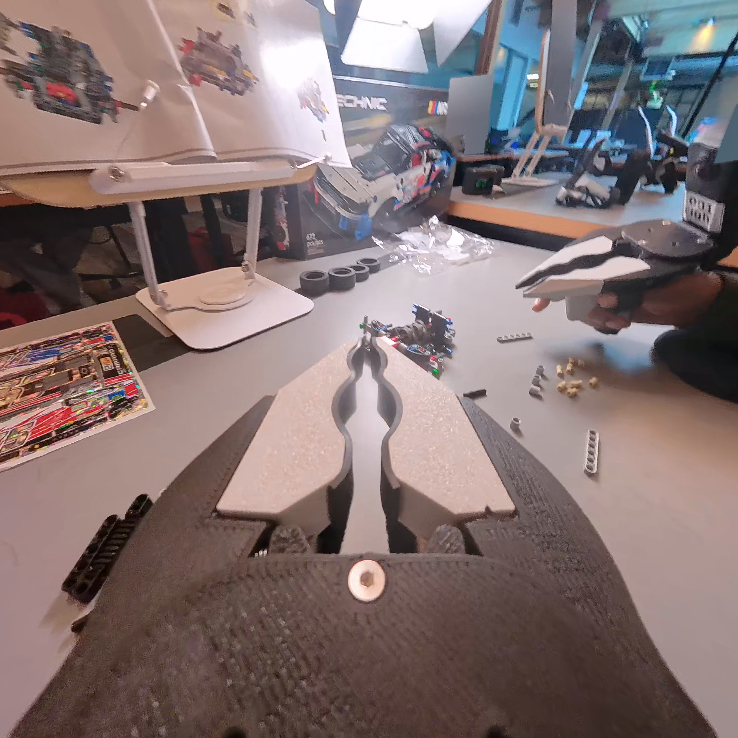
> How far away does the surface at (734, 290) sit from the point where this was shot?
0.299 m
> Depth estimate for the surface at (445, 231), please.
0.623 m
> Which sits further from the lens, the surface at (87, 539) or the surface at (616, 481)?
the surface at (616, 481)
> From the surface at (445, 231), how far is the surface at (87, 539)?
0.663 m
